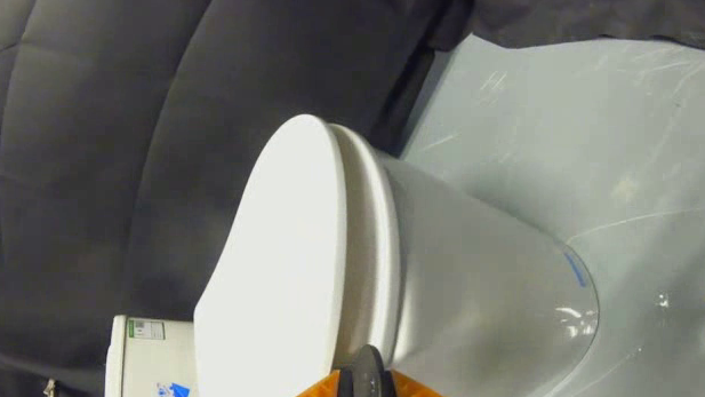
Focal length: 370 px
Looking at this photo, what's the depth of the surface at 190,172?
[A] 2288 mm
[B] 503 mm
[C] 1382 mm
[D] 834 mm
D
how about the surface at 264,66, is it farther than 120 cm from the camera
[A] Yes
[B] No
B
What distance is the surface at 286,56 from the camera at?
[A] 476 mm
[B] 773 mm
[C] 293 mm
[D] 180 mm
B
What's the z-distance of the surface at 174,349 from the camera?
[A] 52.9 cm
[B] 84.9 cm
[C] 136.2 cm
A
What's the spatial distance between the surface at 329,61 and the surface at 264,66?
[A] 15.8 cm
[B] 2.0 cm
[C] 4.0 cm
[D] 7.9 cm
A
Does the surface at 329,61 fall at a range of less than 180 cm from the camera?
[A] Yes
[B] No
A
